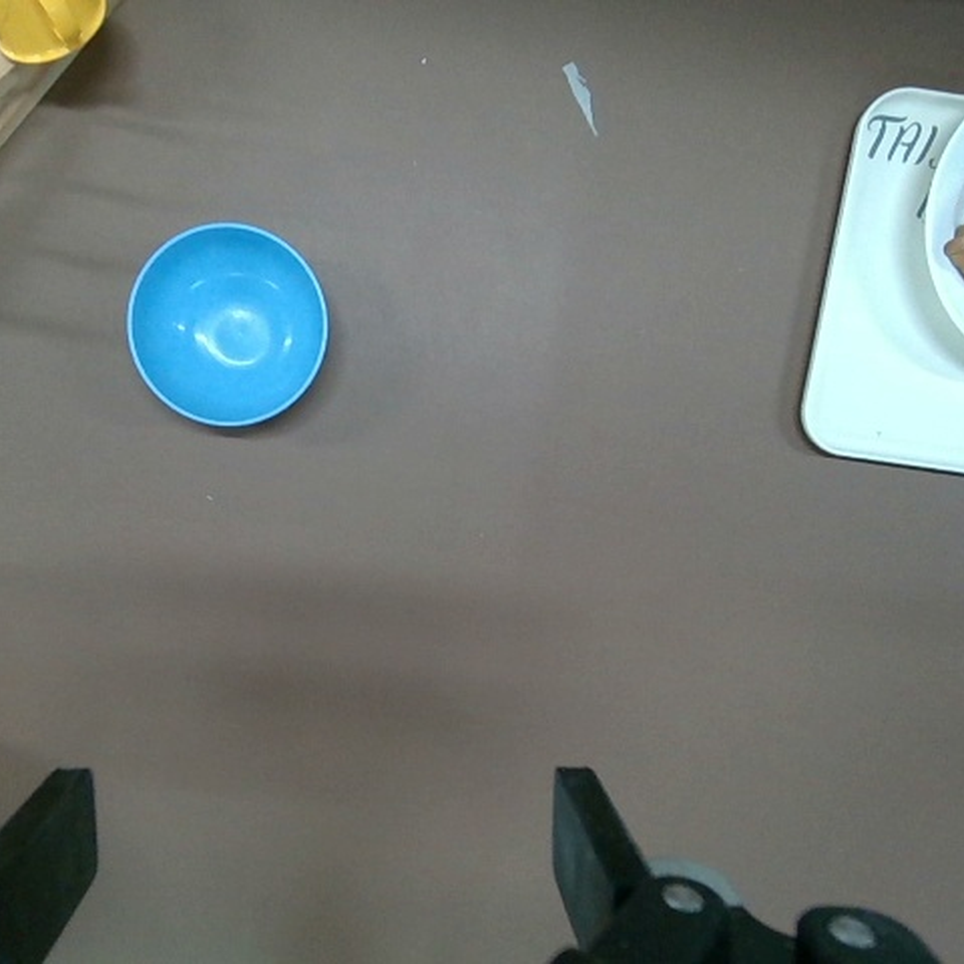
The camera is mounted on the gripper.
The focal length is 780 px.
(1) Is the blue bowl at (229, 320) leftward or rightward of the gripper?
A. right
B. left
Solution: B
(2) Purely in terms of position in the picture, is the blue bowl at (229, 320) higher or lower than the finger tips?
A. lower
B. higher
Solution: B
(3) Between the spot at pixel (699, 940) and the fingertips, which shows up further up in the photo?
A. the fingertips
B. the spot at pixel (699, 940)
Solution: A
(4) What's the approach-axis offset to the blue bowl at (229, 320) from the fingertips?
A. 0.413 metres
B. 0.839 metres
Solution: A
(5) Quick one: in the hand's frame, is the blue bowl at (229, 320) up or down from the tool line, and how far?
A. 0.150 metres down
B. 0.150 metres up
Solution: B
